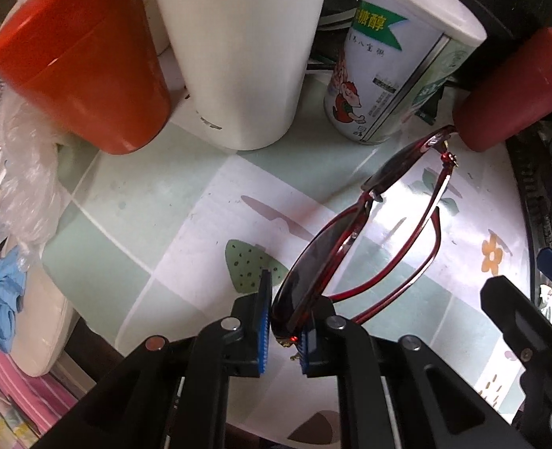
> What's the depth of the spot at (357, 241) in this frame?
6.3 inches.
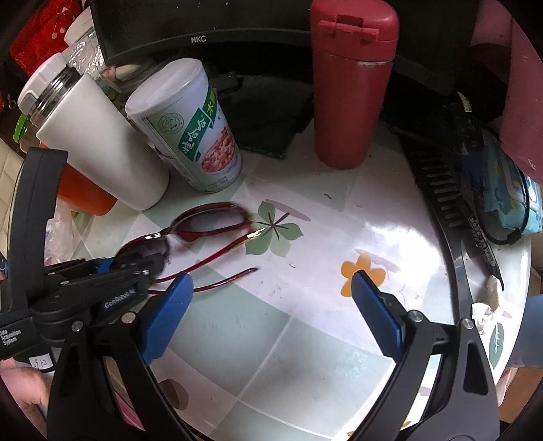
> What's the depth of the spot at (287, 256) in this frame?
7.0 inches.
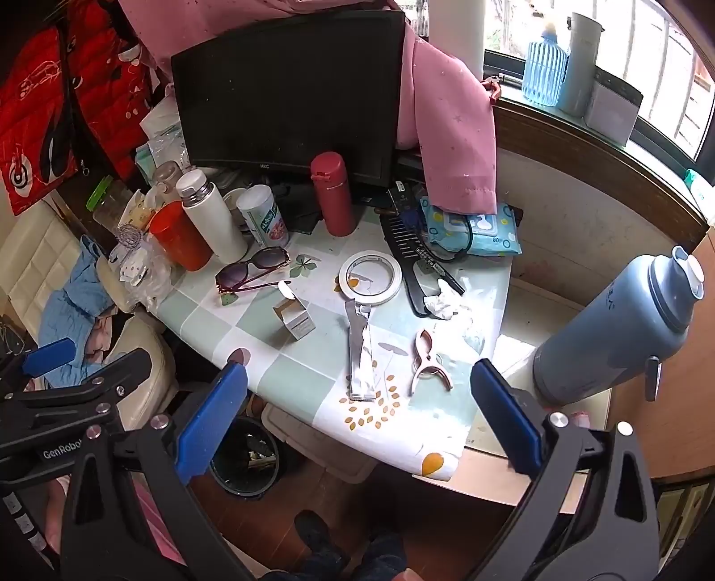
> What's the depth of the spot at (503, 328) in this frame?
20.9 inches.
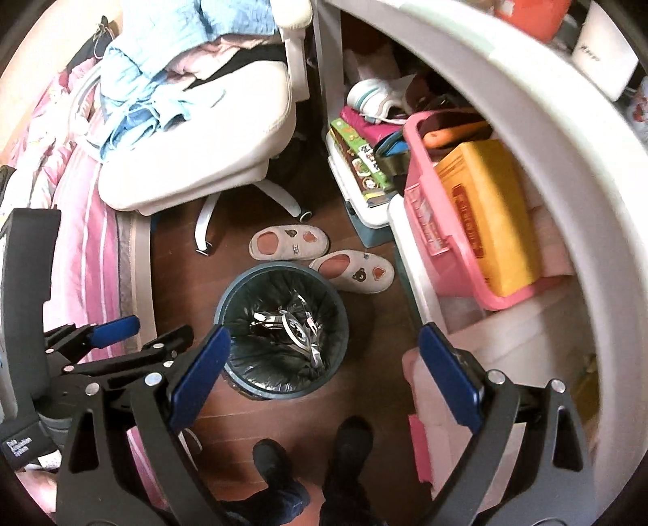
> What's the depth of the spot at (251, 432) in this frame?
25.6 inches.
